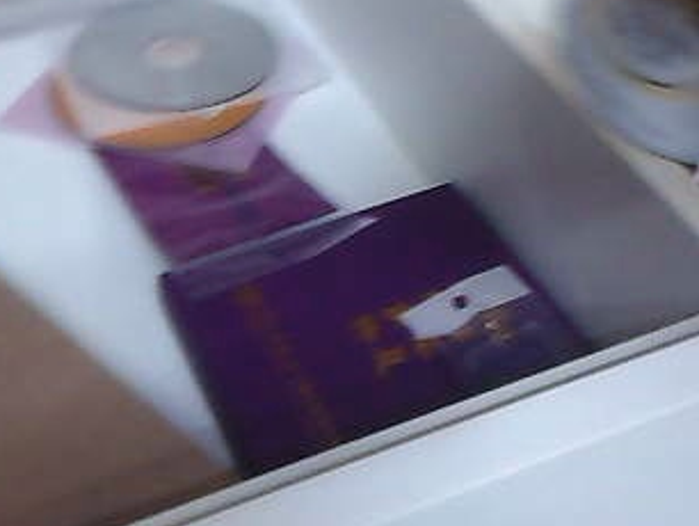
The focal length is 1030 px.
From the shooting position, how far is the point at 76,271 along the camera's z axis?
47.3 centimetres

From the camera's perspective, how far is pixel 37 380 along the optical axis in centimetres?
39.2

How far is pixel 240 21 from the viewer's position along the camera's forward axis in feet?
2.009

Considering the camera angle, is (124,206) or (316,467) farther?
(124,206)

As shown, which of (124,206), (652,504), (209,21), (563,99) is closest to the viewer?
(652,504)

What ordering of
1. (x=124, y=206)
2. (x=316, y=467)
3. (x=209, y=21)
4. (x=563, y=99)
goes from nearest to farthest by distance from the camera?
(x=316, y=467) < (x=563, y=99) < (x=124, y=206) < (x=209, y=21)

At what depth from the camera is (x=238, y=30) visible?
604 mm

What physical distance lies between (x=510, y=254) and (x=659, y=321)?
0.288ft

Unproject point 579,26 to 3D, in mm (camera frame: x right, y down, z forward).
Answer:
(61, -63, 276)

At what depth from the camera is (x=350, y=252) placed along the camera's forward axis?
45.7 centimetres

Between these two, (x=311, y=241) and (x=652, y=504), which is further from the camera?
(x=311, y=241)

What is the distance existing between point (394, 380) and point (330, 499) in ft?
0.521

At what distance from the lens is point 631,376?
28.3cm

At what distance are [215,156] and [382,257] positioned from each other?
117mm

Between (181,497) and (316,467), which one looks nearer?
(316,467)

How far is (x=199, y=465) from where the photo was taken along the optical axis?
36.9 cm

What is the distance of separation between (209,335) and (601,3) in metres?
0.217

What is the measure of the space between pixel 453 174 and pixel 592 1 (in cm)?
23.4

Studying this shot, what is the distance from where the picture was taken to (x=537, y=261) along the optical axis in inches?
17.77

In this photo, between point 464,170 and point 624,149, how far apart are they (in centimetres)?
12.0

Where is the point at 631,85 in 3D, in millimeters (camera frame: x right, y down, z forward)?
(72, -45, 266)

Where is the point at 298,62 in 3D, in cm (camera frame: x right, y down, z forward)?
(-2.9, -11.5, 58.8)

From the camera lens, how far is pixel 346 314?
43.1cm
